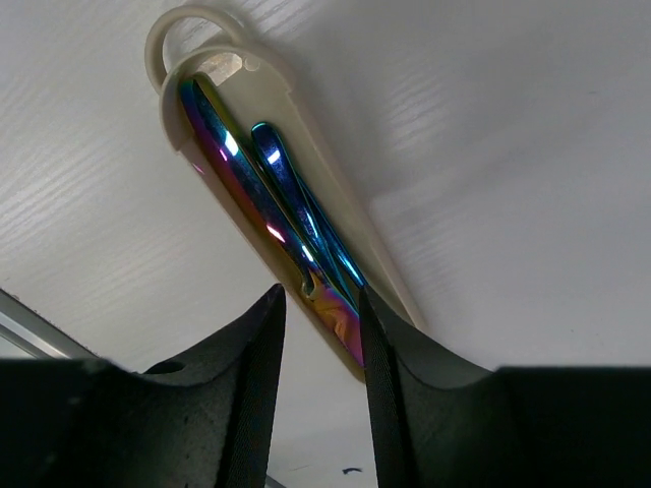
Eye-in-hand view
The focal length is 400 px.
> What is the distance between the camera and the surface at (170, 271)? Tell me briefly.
21 cm or so.
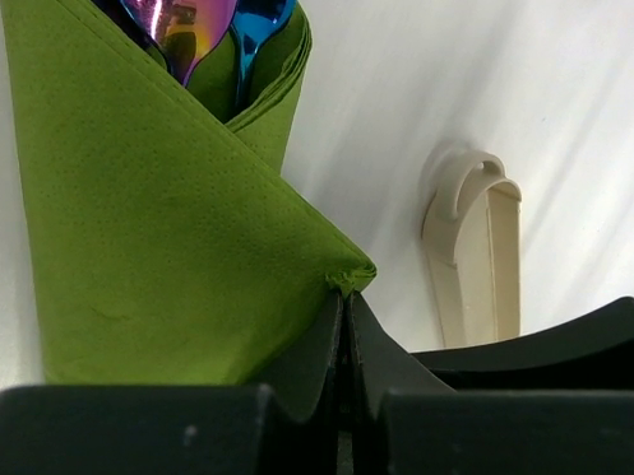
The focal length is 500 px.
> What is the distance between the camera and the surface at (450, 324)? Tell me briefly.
26 cm or so.
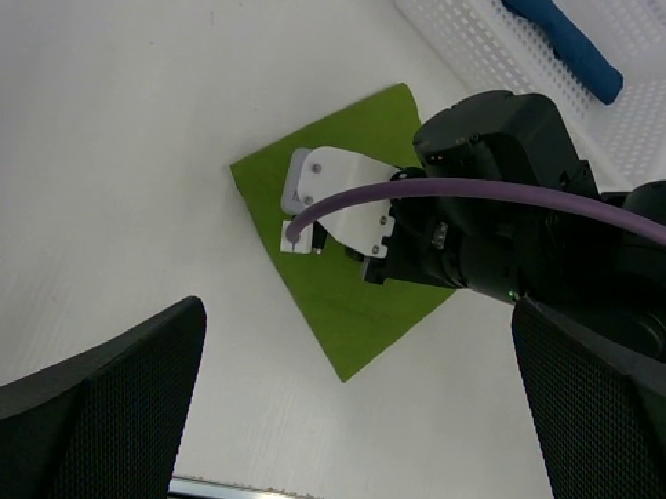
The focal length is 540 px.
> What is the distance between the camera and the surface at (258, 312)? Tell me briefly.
42 cm or so.
